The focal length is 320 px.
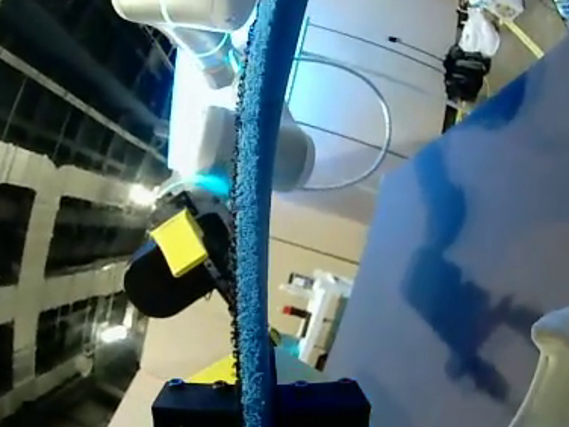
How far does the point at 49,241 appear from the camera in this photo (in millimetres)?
3989

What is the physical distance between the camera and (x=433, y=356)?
0.384 meters

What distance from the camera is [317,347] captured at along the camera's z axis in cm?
194.9

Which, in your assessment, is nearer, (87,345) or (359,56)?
(359,56)

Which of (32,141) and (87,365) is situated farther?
(87,365)

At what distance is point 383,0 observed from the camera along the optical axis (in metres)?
2.069

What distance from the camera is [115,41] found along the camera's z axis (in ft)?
13.672

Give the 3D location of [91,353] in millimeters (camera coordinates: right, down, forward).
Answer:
(-3885, 2830, 5182)

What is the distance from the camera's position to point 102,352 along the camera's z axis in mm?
5541

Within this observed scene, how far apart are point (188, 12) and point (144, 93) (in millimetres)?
5839

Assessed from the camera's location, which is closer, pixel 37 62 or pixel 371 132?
pixel 371 132

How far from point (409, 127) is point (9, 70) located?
459.3 centimetres

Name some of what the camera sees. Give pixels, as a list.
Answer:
- insole [262, 159]

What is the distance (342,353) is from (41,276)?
5.076 metres

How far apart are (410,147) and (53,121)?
4555mm

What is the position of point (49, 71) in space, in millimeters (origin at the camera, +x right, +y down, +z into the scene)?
(-3196, -2023, 3221)

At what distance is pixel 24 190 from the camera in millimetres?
3424

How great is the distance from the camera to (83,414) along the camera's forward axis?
4.094 m
